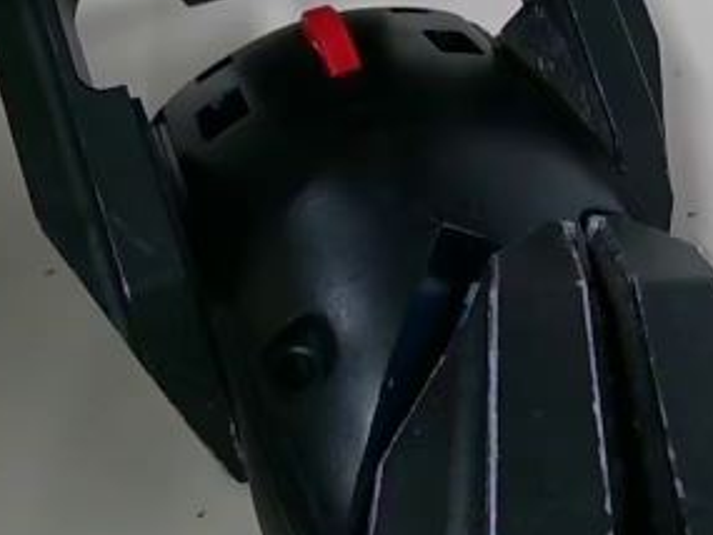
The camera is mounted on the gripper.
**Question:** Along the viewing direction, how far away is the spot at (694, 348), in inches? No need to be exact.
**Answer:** 3 inches.

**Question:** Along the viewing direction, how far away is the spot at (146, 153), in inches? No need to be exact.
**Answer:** 5 inches.

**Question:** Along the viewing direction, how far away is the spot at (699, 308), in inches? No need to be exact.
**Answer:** 3 inches.

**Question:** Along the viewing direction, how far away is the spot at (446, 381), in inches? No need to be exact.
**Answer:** 3 inches.

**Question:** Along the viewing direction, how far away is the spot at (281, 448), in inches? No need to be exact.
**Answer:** 4 inches.

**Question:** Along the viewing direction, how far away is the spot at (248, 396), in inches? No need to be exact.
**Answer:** 5 inches.

